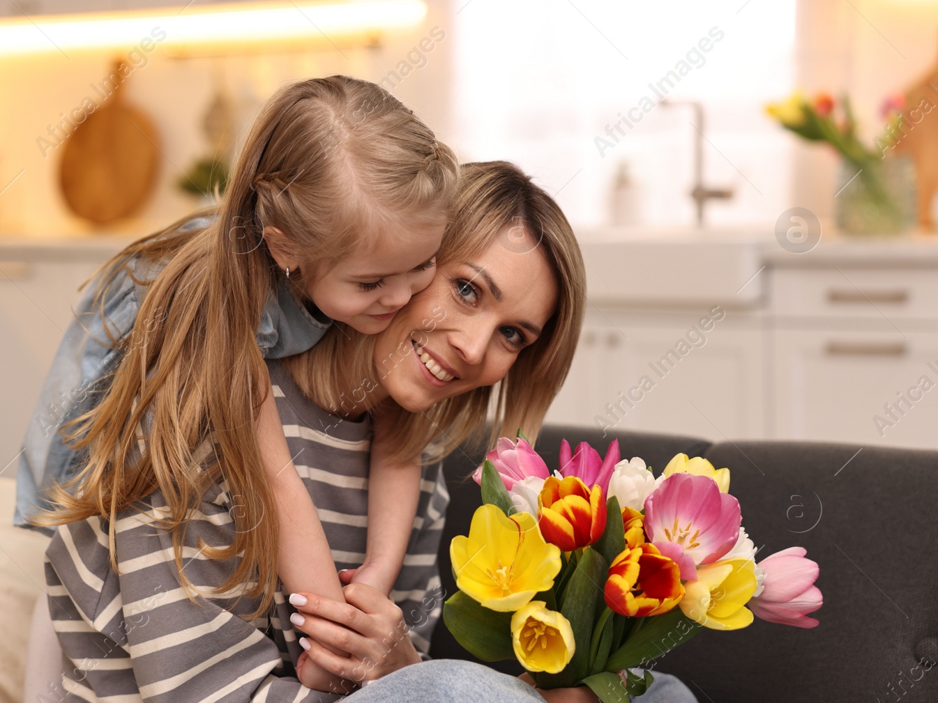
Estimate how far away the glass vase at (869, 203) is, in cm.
282.4
